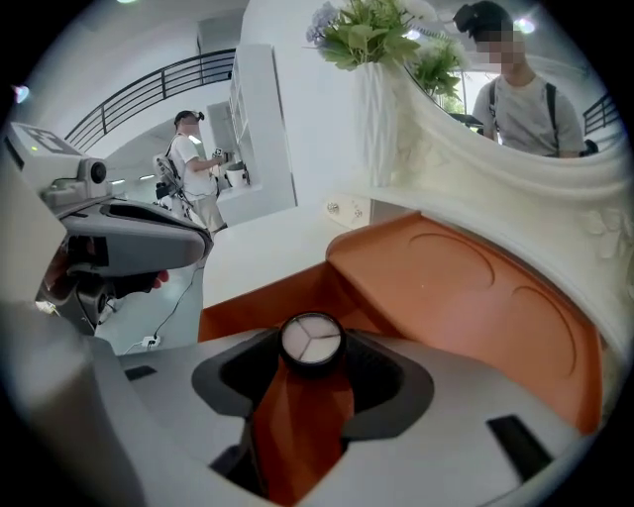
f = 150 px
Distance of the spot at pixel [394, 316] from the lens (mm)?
73 mm

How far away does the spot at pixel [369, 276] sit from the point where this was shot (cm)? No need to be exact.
10 cm

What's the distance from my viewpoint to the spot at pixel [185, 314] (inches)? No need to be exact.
39 in

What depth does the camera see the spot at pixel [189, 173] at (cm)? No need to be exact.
95 cm

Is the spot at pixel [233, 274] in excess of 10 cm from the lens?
yes

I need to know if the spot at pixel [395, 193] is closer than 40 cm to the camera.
yes

